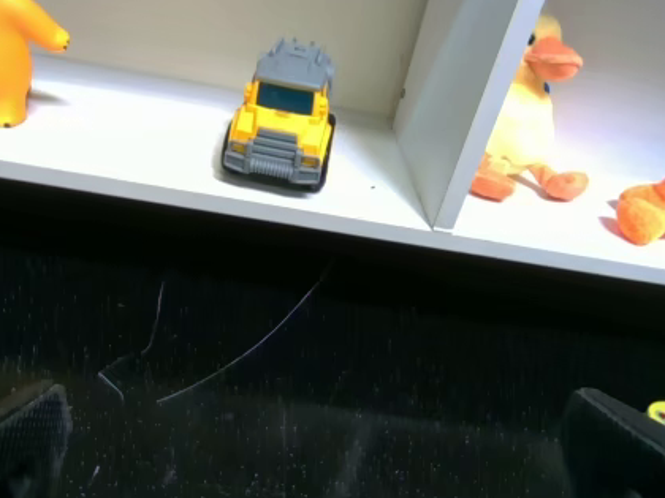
Estimate how far from the lens the surface at x=230, y=358 is. Use a full sentence.
The depth at the surface at x=230, y=358 is 30.9 centimetres.

Does the surface at x=629, y=342 sit beyond the 20 centimetres mark from the camera?
yep

Camera distance of the surface at x=535, y=109? Use a full sentence.
The estimated depth of the surface at x=535, y=109 from the camera is 37.0 centimetres.

Tell me the distance between the camera and the surface at x=94, y=19. Use a full sentence.
The surface at x=94, y=19 has a depth from the camera of 41.3 centimetres.

The surface at x=146, y=124 and the surface at x=230, y=358: distance? Use a full sentence.
A straight line from the surface at x=146, y=124 to the surface at x=230, y=358 would be 17.4 centimetres long.

The surface at x=398, y=105 to the surface at x=94, y=19, how far? Use a full sentence.
The distance from the surface at x=398, y=105 to the surface at x=94, y=19 is 26.8 centimetres.

Camera-to-surface at x=398, y=105 range? Use a full sentence.
The distance between the lens and the surface at x=398, y=105 is 46.3 centimetres.

Estimate the camera's range to the surface at x=360, y=343. Use a full sentence.
Seen from the camera, the surface at x=360, y=343 lies at a depth of 34.7 centimetres.

